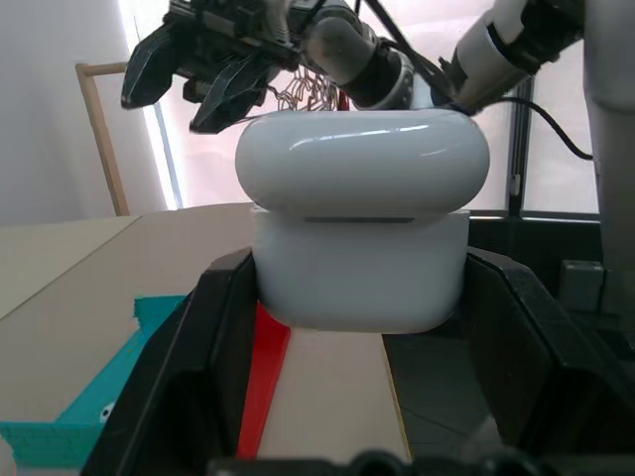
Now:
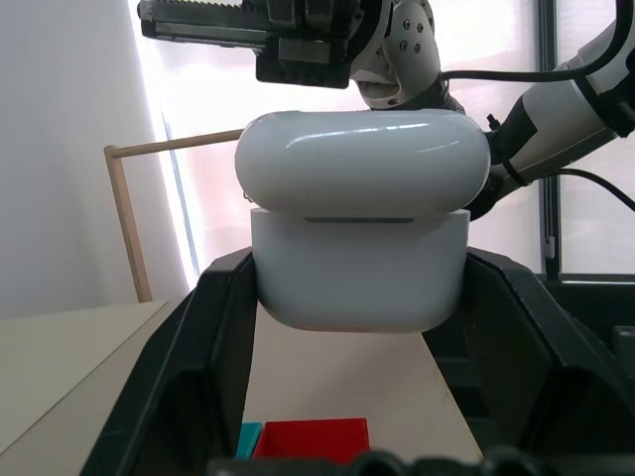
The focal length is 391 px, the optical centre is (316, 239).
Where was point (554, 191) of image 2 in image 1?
[524, 129]
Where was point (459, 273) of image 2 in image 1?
on the gripper
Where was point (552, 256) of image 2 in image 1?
[516, 193]
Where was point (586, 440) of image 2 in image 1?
on the gripper
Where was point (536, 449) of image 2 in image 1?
on the gripper
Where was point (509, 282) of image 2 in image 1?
on the gripper
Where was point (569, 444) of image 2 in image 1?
on the gripper
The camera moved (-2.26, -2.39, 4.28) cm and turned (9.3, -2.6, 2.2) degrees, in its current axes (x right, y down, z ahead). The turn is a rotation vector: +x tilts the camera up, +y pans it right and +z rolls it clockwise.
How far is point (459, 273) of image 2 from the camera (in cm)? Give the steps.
Same point in image 1: it moves with the camera, so can't triangulate
Estimated depth ≈ 8.8 cm
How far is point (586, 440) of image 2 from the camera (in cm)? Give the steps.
Same point in image 1: it moves with the camera, so can't triangulate
Estimated depth ≈ 6.1 cm
